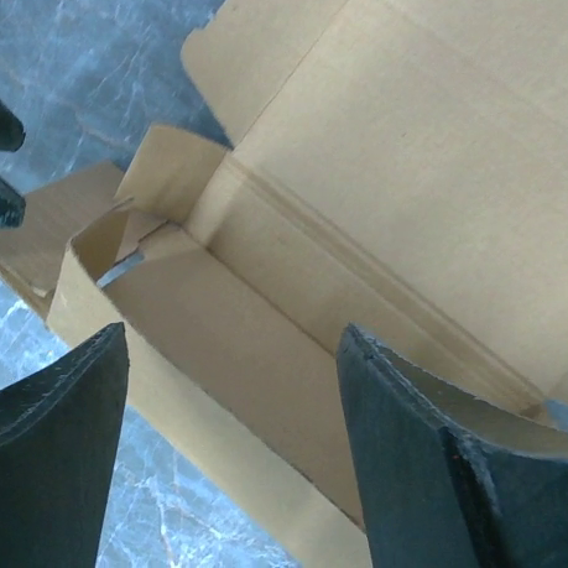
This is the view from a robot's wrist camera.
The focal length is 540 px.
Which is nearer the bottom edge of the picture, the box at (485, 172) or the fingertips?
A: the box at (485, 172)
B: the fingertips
B
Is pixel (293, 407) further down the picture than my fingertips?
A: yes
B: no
A
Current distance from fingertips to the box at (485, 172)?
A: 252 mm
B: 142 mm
B
